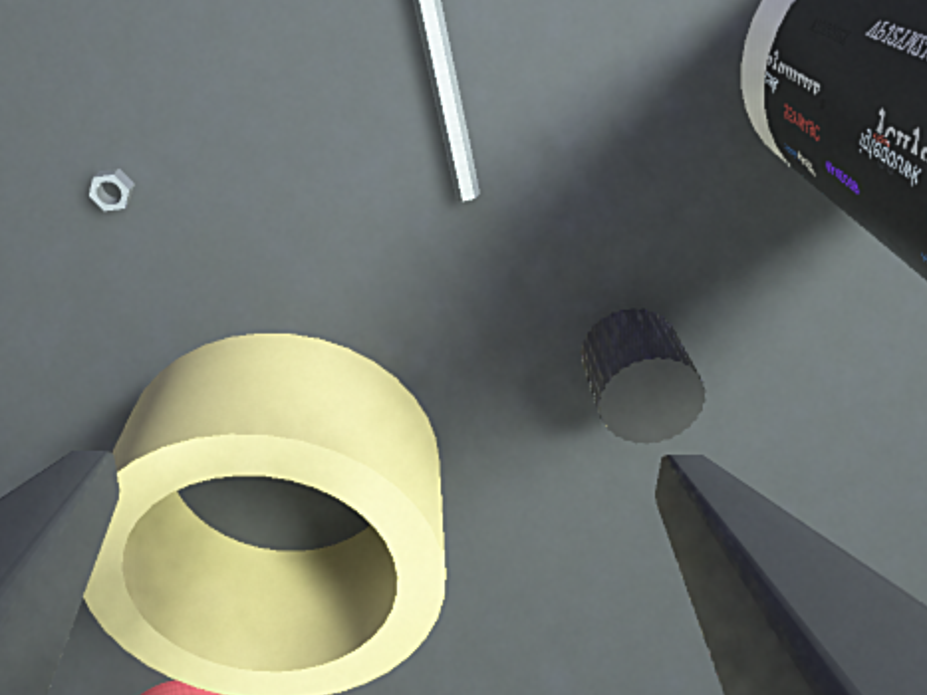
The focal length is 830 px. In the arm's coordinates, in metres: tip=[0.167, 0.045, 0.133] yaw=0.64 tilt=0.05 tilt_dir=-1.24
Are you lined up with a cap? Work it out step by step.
Cap: at (642, 376)
Where the gripper would land: (396, 167)
Gap right in the image ≈ 0.066 m
Gap up in the image ≈ -0.048 m
Image right, in the arm's axes = (cos(yaw), sin(yaw)) = (cos(0.64), sin(0.64)) = (0.802, 0.597)
Image up, in the arm's axes = (-sin(yaw), cos(yaw)) = (-0.597, 0.802)
Move = gap right * image right + gap up * image up = 0.066 * (0.802, 0.597) + (-0.048) * (-0.597, 0.802) = (0.082, 0.001) m
Target = tip + move = (0.167, 0.045) + (0.082, 0.001) = (0.249, 0.046) m
Distance to move = sqrt(0.082^2 + 0.001^2) = 0.082 m
Lined up (within 0.02 m)? 0.082 >= 0.02, so no
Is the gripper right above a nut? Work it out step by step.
Nut: at (104, 195)
Where the gripper would land: (396, 167)
Gap right in the image ≈ -0.079 m
Gap up in the image ≈ -0.009 m
Image right, in the arm's axes = (cos(yaw), sin(yaw)) = (cos(0.64), sin(0.64)) = (0.802, 0.597)
Image up, in the arm's axes = (-sin(yaw), cos(yaw)) = (-0.597, 0.802)
Move = gap right * image right + gap up * image up = -0.079 * (0.802, 0.597) + (-0.009) * (-0.597, 0.802) = (-0.058, -0.054) m
Target = tip + move = (0.167, 0.045) + (-0.058, -0.054) = (0.109, -0.009) m
Distance to move = sqrt((-0.058)^2 + (-0.054)^2) = 0.079 m
Lined up (within 0.02 m)? 0.079 >= 0.02, so no
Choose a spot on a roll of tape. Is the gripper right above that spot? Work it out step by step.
Roll of tape: at (249, 592)
Where the gripper would land: (396, 167)
Gap right in the image ≈ -0.047 m
Gap up in the image ≈ -0.140 m
Image right, in the arm's axes = (cos(yaw), sin(yaw)) = (cos(0.64), sin(0.64)) = (0.802, 0.597)
Image up, in the arm's axes = (-sin(yaw), cos(yaw)) = (-0.597, 0.802)
Move = gap right * image right + gap up * image up = -0.047 * (0.802, 0.597) + (-0.140) * (-0.597, 0.802) = (0.046, -0.140) m
Target = tip + move = (0.167, 0.045) + (0.046, -0.140) = (0.213, -0.095) m
Distance to move = sqrt(0.046^2 + (-0.140)^2) = 0.147 m
Lined up (within 0.02 m)? 0.147 >= 0.02, so no
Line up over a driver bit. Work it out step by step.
Driver bit: at (441, 72)
Where the gripper would land: (396, 167)
Gap right in the image ≈ 0.011 m
Gap up in the image ≈ 0.027 m
Image right, in the arm's axes = (cos(yaw), sin(yaw)) = (cos(0.64), sin(0.64)) = (0.802, 0.597)
Image up, in the arm's axes = (-sin(yaw), cos(yaw)) = (-0.597, 0.802)
Move = gap right * image right + gap up * image up = 0.011 * (0.802, 0.597) + 0.027 * (-0.597, 0.802) = (-0.007, 0.028) m
Target = tip + move = (0.167, 0.045) + (-0.007, 0.028) = (0.160, 0.073) m
Distance to move = sqrt((-0.007)^2 + 0.028^2) = 0.029 m
Lined up before the move (within 0.02 m)? 0.029 >= 0.02, so no
